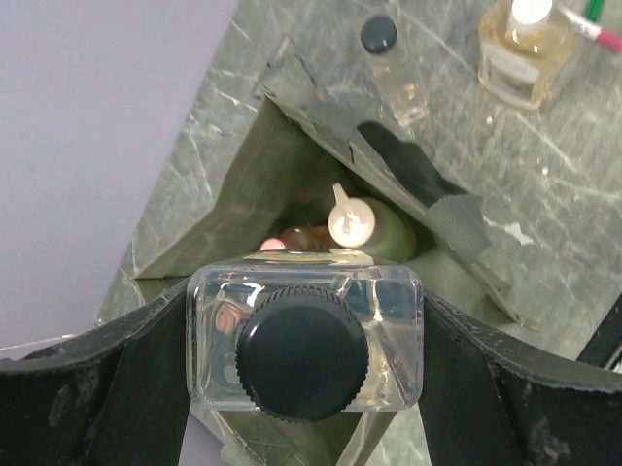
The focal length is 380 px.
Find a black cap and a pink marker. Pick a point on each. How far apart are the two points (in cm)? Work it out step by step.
Black cap: at (301, 351), depth ≈ 9.5 cm
Pink marker: at (586, 28), depth ≈ 45.0 cm
Gap across the image ≈ 43.2 cm
Depth gap = 45.0 - 9.5 = 35.5 cm
Straight-line distance = sqrt(gap across the image^2 + depth gap^2) = sqrt(43.2^2 + 35.5^2) = 55.9 cm
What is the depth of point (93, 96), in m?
0.551
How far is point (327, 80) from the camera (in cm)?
59.2
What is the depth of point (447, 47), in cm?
52.1
